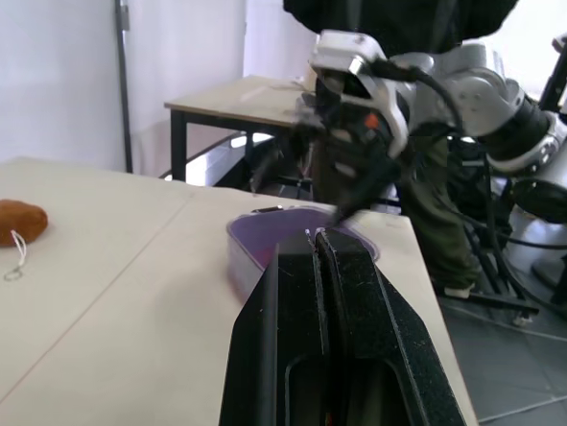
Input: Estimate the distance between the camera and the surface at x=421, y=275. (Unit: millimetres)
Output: It's 532 mm away.
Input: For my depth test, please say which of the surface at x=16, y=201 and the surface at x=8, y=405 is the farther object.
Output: The surface at x=16, y=201, I'd say.
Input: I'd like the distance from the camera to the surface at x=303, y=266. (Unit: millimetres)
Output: The camera is 74 mm from the surface at x=303, y=266.
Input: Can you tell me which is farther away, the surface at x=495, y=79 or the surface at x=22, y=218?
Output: The surface at x=22, y=218 is the farther one.
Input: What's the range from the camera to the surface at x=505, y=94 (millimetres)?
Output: 307 mm, roughly.
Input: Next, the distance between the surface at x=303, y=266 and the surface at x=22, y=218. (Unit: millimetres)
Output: Roughly 514 mm.
